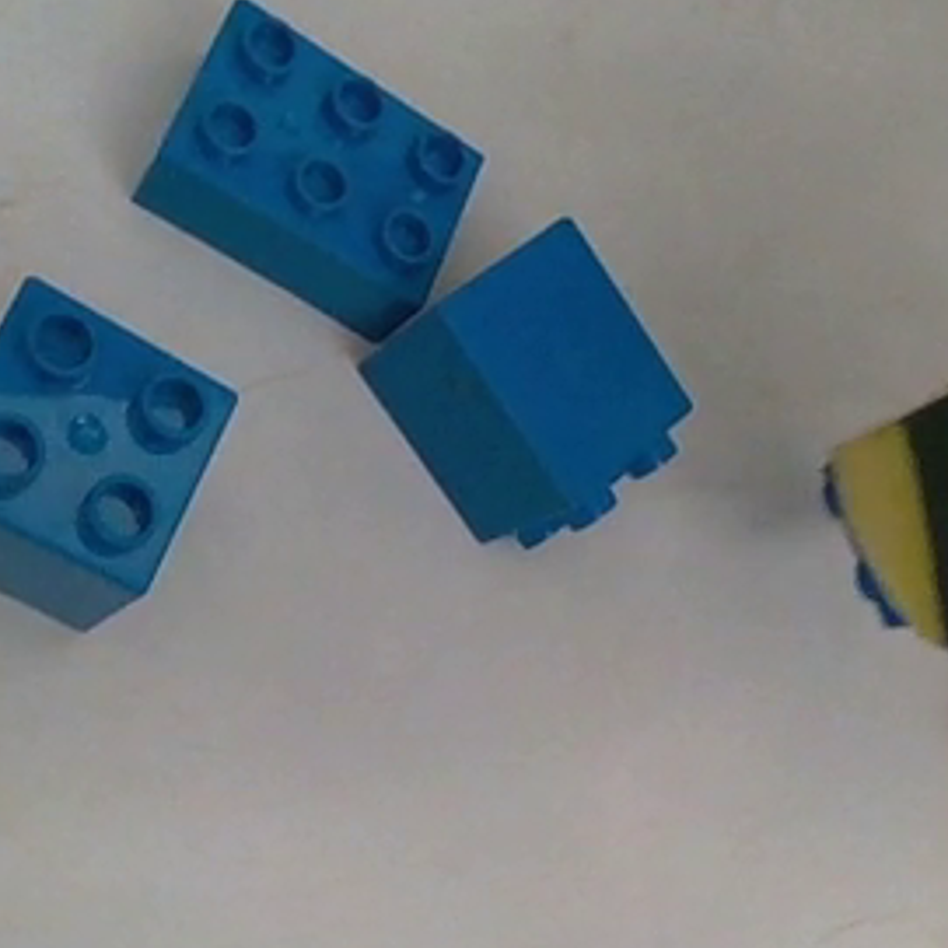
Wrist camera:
### Grasp planning: width of the smaller blue brick at 299,169?
The smaller blue brick at 299,169: about 0.046 metres.

### What's the camera's distance to the smaller blue brick at 299,169?
Maybe 0.212 metres.

